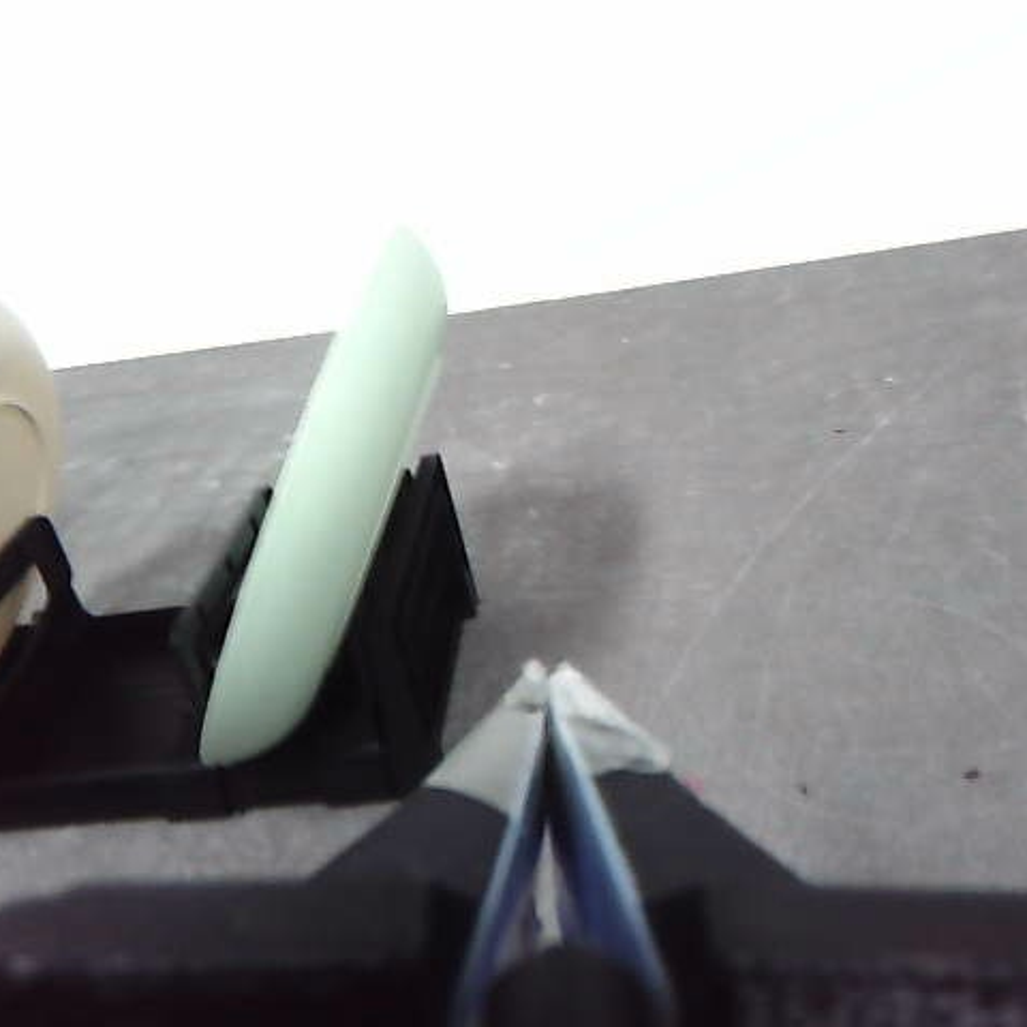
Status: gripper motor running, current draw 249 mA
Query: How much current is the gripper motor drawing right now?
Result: The gripper motor is drawing 249 mA.
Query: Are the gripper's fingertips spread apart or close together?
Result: Close together
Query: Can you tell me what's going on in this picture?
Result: A gripper points across a scuffed grey surface, with a pale green, plate-like object leaning in a black rack to the left and part of a beige object at the left edge.
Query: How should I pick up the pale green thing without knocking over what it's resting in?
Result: Grip its upper edge and lift gently
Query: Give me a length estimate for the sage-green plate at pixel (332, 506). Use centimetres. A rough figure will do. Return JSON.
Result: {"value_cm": 17}
